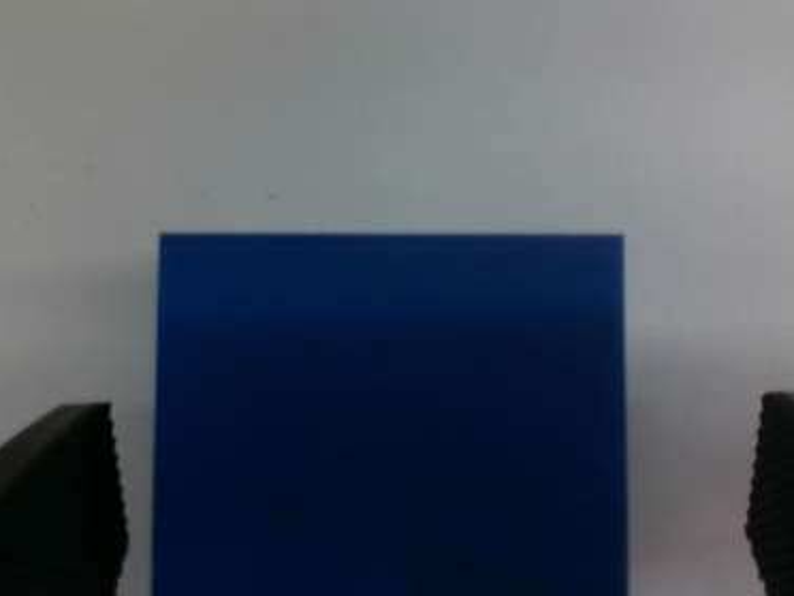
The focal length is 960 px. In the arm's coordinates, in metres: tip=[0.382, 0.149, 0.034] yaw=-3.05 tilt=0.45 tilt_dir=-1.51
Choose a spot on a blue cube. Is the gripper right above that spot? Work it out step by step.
Blue cube: pixel (389, 404)
Going straight down, the gripper lands at: (450, 476)
Offset right in the picture ≈ -0.007 m
Offset up in the picture ≈ 0.011 m
Picture right, in the arm's axes = (cos(yaw), sin(yaw)) = (cos(-3.05), sin(-3.05)) = (-0.996, -0.091)
Picture up, in the arm's axes = (-sin(yaw), cos(yaw)) = (0.091, -0.996)
Move = offset right × picture right + offset up × picture up = -0.007 × (-0.996, -0.091) + 0.011 × (0.091, -0.996) = (0.008, -0.010) m
New position = tip + move = (0.382, 0.149) + (0.008, -0.010) = (0.390, 0.139) m
Distance to move = √(0.008² + (-0.010)²) = 0.013 m
Lined up (within 0.02 m)? 0.013 < 0.02, so yes
